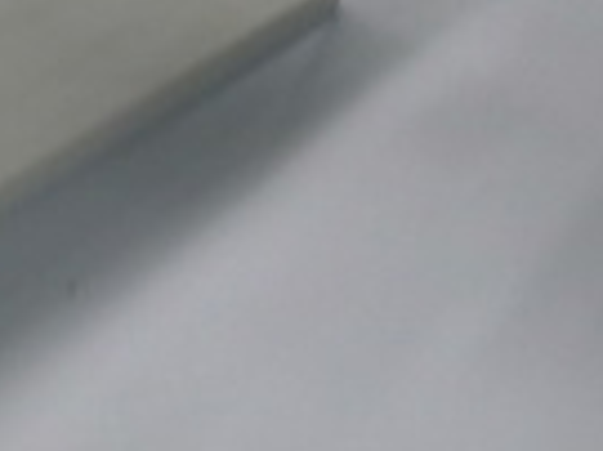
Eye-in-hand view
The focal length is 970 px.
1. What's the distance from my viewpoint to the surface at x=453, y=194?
About 0.349 metres.
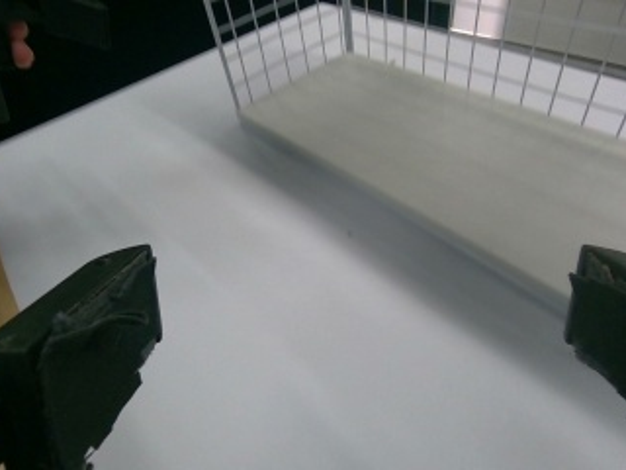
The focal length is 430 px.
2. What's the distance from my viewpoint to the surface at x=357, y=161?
About 0.332 metres.
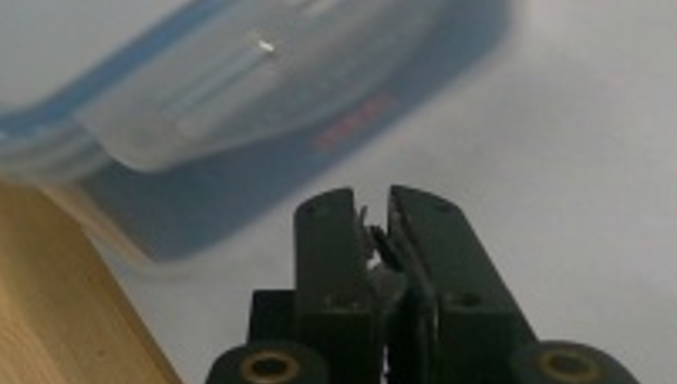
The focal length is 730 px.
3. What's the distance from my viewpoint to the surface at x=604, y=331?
About 0.145 metres.
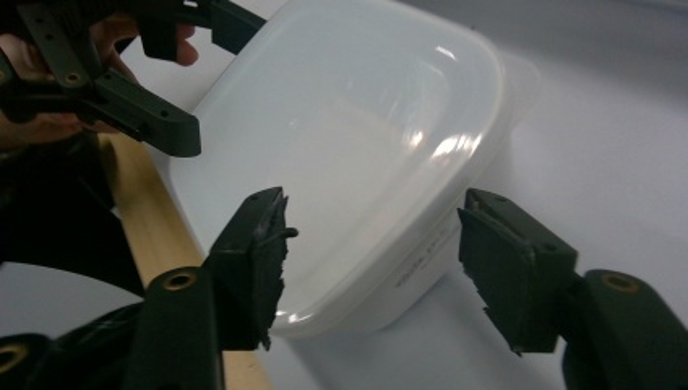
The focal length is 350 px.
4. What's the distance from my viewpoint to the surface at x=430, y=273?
About 0.152 metres.
